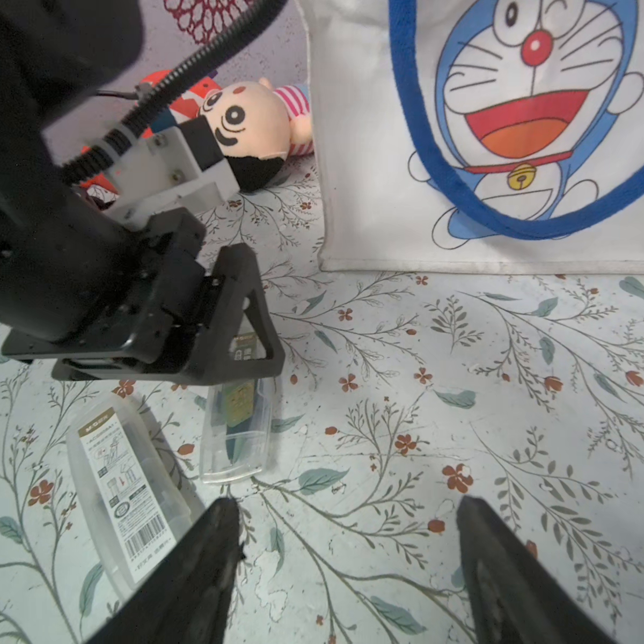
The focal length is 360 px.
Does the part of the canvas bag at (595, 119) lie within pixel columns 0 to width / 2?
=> No.
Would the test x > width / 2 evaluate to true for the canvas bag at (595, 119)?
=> Yes.
